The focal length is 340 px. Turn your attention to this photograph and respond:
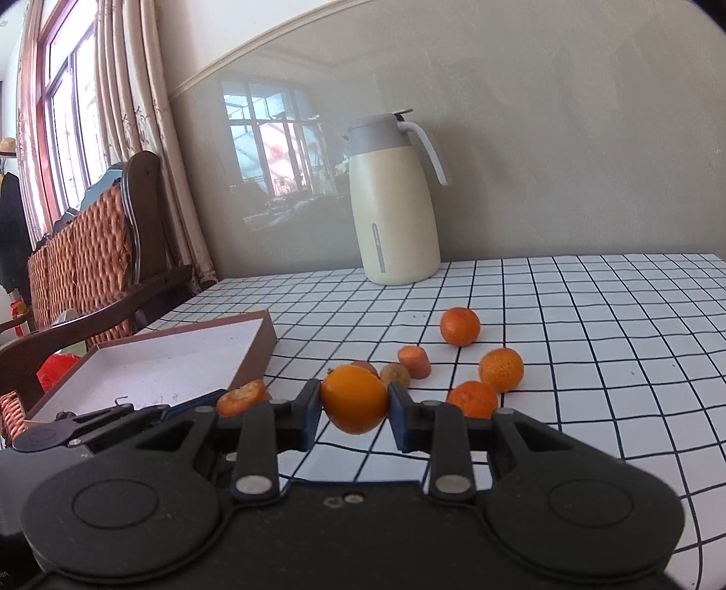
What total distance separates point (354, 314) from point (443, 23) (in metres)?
0.55

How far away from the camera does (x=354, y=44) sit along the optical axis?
0.51 m

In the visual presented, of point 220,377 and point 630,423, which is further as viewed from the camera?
point 220,377

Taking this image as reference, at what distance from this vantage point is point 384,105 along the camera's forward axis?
547 millimetres

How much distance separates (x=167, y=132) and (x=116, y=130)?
0.746 ft

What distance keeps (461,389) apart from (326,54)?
65.6 centimetres

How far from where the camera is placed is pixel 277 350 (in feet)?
1.39

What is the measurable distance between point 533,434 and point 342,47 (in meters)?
0.70

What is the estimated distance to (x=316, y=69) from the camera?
557 millimetres

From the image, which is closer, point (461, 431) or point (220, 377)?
point (461, 431)

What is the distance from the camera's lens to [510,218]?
0.55m

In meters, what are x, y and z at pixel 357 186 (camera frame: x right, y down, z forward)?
(0.003, -0.192, 0.508)

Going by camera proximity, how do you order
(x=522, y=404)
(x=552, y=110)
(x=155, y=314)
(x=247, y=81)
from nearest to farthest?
(x=522, y=404) → (x=552, y=110) → (x=247, y=81) → (x=155, y=314)

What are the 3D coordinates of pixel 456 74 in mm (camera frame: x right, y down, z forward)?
(177, -411, 472)

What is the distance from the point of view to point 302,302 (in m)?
0.56

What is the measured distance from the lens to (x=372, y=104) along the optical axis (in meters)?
0.55

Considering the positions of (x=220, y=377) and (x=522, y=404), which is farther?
(x=220, y=377)

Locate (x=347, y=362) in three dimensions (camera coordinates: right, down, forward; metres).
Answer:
(-0.009, 0.057, 0.362)

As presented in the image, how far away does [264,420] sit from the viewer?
84 millimetres

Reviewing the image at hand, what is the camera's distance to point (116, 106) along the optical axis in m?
0.68

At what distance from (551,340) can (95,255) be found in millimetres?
1111

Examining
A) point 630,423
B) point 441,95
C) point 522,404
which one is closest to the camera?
point 630,423

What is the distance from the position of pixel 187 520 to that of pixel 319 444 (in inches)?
8.84
